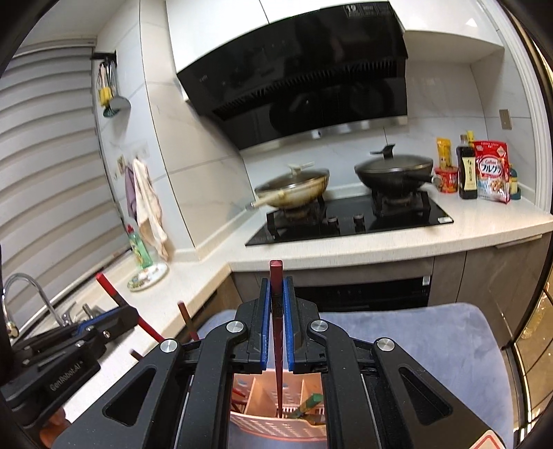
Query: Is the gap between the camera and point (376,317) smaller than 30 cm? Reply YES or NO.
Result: NO
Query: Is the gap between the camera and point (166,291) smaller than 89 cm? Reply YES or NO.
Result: YES
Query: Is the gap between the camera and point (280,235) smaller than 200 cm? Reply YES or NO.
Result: YES
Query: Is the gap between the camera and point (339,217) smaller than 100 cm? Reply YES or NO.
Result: YES
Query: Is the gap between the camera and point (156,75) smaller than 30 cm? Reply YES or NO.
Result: NO
